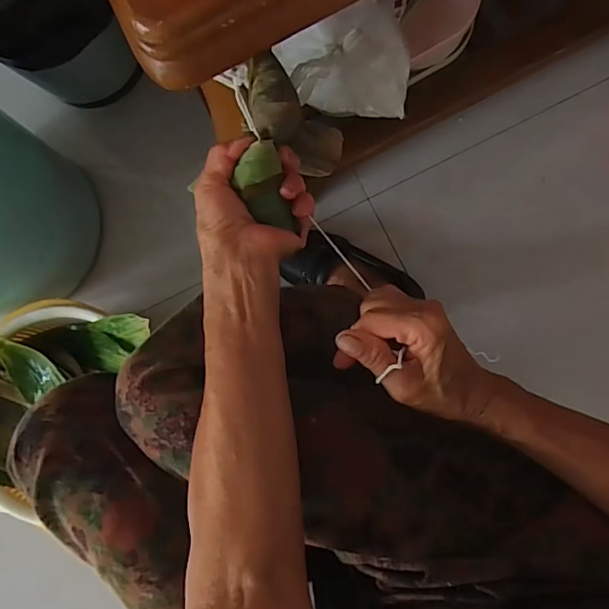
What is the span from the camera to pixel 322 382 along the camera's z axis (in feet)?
1.182

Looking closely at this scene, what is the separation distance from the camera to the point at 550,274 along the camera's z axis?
733 mm

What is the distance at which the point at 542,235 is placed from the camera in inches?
28.49

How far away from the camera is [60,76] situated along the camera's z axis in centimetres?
71.6

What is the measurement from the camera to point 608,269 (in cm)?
72.7

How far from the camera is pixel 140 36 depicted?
0.960 ft

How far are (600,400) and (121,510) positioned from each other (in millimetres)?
703

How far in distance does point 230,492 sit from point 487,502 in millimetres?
170

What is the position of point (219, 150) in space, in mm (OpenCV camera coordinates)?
(-61, -110, 342)

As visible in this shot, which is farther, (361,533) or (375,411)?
(375,411)

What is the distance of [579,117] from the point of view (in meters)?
0.667

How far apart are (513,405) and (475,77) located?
49.0 cm

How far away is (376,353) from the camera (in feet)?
1.026

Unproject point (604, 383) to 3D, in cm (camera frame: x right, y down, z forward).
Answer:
(46.1, 12.2, 74.2)

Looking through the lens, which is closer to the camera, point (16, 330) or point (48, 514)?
point (48, 514)

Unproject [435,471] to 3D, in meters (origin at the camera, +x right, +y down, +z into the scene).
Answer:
(0.088, 0.111, 0.327)

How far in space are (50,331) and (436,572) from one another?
587 mm

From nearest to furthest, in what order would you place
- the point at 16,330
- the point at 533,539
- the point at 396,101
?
the point at 533,539 < the point at 396,101 < the point at 16,330

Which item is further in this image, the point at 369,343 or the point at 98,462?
the point at 98,462

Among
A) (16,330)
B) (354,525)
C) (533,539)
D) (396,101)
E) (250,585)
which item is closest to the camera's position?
(250,585)

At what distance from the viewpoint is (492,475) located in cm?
33.4

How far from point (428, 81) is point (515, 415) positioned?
1.609 ft

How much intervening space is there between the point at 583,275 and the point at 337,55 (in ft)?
1.643
